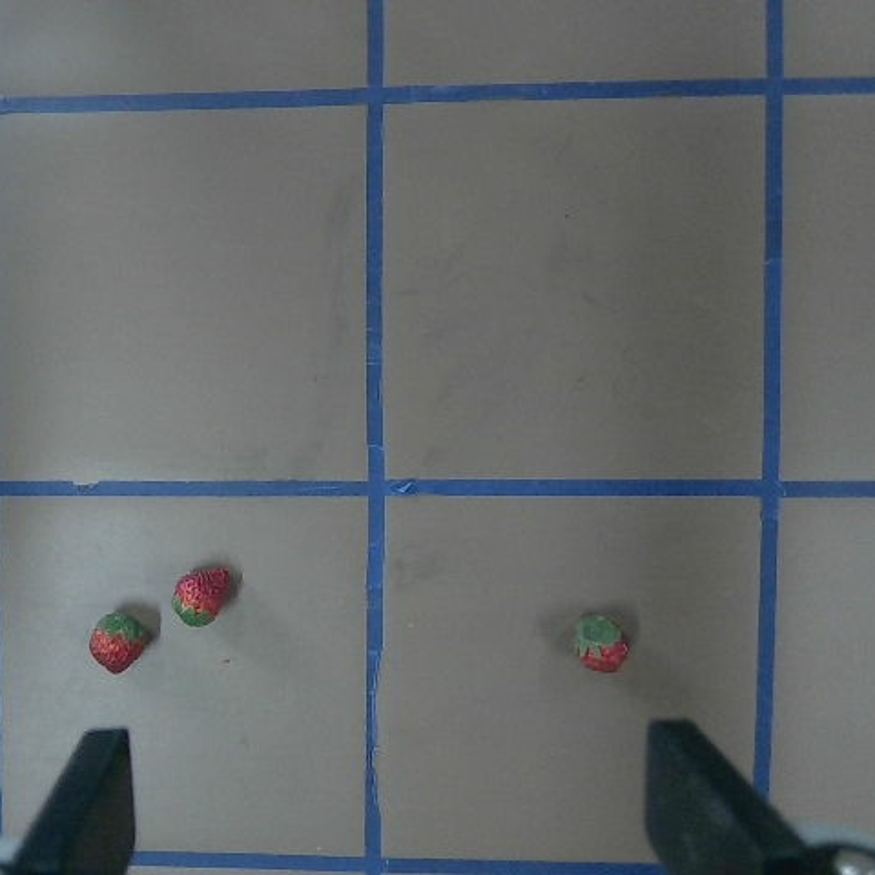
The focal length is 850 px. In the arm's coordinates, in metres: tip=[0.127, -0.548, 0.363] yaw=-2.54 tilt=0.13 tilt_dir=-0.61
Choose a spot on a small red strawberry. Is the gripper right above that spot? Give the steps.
Small red strawberry: pixel (121, 637)
Going straight down, the gripper lands at: (374, 545)
Error right in the image ≈ -0.153 m
Error up in the image ≈ -0.050 m
Image right, in the arm's axes = (cos(yaw), sin(yaw)) = (cos(-2.54), sin(-2.54)) = (-0.824, -0.566)
Image up, in the arm's axes = (-sin(yaw), cos(yaw)) = (0.566, -0.824)
Move = error right × image right + error up × image up = -0.153 × (-0.824, -0.566) + (-0.050) × (0.566, -0.824) = (0.098, 0.128) m
Target = tip + move = (0.127, -0.548) + (0.098, 0.128) = (0.225, -0.420) m
Length of the move = √(0.098² + 0.128²) = 0.161 m
Lined up (within 0.02 m)? 0.161 ≥ 0.02, so no
